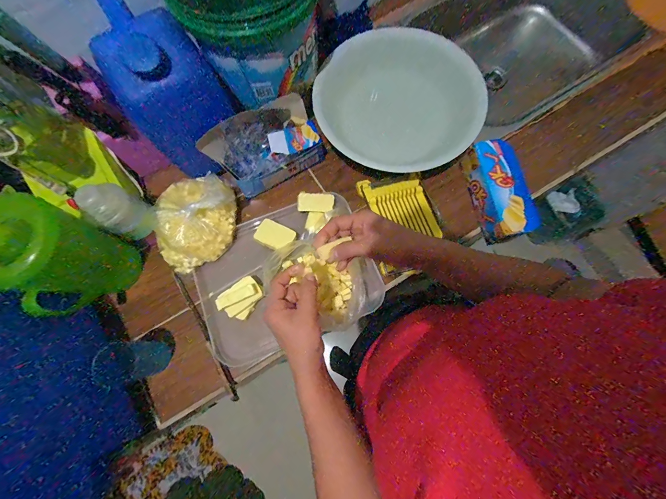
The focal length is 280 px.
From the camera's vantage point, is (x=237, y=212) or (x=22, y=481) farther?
(x=237, y=212)

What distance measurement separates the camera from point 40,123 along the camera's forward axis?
437 mm

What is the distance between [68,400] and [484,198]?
0.73 meters

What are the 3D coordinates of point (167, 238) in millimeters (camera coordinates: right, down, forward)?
(-279, -18, 478)

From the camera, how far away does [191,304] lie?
0.52 metres

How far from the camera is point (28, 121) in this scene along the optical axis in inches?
16.78

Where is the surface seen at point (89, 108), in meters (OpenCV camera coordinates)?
(-0.373, -0.216, 0.435)

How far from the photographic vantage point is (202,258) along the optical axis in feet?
1.67

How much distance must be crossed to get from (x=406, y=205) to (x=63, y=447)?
0.63 meters

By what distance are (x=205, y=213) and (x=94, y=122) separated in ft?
0.71

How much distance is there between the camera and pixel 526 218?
0.47m

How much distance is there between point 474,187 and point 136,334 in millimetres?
669

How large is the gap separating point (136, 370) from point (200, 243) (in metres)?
0.24

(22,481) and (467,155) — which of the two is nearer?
(22,481)

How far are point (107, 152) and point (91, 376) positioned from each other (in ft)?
1.26

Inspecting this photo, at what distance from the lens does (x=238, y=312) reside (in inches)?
19.25

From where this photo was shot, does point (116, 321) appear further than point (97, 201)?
Yes

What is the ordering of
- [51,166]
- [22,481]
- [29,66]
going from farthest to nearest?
[51,166]
[29,66]
[22,481]

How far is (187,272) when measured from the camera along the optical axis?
517mm

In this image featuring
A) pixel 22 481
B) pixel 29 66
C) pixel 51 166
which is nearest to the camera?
pixel 22 481

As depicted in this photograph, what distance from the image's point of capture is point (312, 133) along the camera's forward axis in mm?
525

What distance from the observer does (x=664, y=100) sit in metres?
0.45

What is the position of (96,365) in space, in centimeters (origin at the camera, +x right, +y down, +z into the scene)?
(-37.6, 18.5, 45.1)
